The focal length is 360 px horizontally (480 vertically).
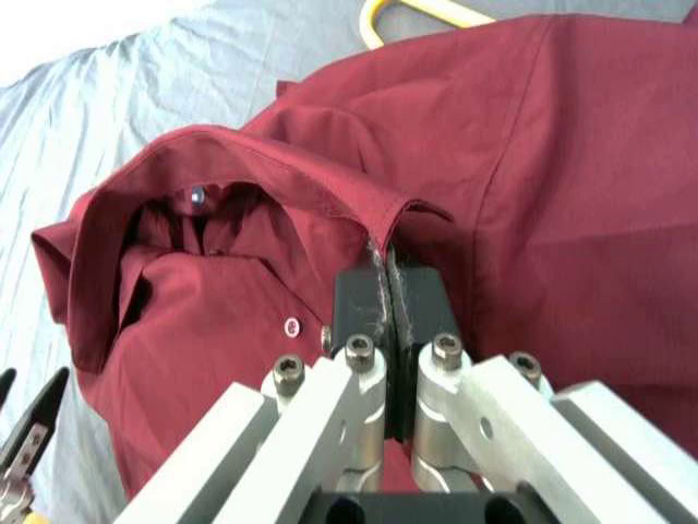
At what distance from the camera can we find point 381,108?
23.1 centimetres

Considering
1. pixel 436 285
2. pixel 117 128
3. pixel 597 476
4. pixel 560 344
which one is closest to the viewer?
pixel 597 476

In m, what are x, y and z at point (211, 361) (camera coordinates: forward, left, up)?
(0.268, 0.102, -0.055)

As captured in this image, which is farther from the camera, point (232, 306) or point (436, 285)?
point (232, 306)

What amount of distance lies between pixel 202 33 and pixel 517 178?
1.367 feet

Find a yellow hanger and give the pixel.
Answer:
(420, 12)

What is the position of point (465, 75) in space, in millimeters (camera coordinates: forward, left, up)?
(218, -74, 88)

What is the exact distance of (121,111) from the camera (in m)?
0.481

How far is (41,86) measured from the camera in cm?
61.4

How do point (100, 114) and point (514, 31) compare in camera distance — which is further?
point (100, 114)

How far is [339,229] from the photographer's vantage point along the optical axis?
0.174 metres

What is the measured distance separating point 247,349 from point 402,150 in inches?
6.02

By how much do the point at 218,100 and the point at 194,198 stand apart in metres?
0.166

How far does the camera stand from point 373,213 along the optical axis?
5.19 inches

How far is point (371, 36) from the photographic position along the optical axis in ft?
1.039

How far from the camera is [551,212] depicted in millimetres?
194

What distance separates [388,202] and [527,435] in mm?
79

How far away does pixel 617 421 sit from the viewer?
68 millimetres

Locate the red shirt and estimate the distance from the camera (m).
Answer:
[544, 143], 0.200 m
